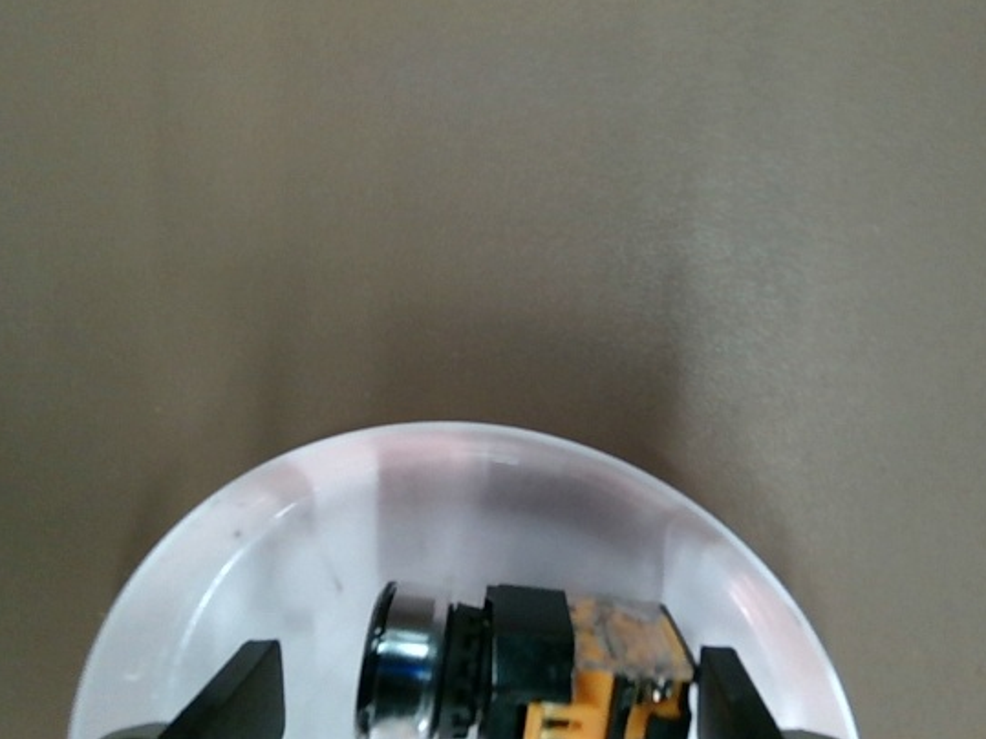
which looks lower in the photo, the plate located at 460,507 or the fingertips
the fingertips
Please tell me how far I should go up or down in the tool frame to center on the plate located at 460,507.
up by 3.4 centimetres
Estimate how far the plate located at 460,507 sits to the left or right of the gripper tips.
left by 1.0 centimetres
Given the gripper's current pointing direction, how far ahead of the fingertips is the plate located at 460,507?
1.3 centimetres
